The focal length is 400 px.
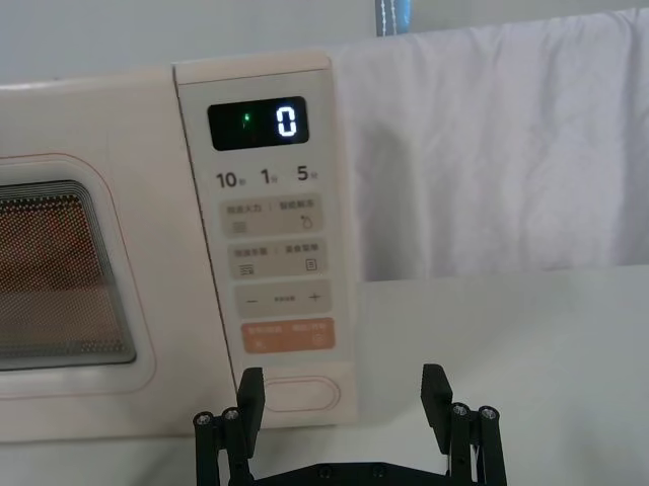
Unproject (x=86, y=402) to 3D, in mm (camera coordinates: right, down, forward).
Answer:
(-165, 110, 276)

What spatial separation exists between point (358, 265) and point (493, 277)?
196 mm

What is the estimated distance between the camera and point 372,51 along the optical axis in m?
0.506

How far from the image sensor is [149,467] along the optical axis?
0.272m

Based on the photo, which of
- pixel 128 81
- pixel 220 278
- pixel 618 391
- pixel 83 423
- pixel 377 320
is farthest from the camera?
pixel 377 320

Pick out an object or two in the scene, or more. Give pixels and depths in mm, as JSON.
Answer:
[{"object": "button", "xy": [301, 393], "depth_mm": 268}, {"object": "orange key", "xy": [289, 335], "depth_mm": 252}]

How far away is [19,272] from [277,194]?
0.173 meters

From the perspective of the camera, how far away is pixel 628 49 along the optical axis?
1.587ft

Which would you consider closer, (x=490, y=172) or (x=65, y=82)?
(x=65, y=82)

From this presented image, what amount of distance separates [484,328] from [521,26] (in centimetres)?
37.6

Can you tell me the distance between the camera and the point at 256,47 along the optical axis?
2.341ft

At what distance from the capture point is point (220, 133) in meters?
0.212

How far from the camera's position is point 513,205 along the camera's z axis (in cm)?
56.3

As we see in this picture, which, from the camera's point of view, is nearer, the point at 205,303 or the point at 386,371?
the point at 205,303

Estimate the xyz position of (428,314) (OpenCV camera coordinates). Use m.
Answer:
(0.113, 0.075, 0.429)

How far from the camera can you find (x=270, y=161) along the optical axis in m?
0.216

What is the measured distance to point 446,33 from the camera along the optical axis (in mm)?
499

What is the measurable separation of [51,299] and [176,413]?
0.370 feet
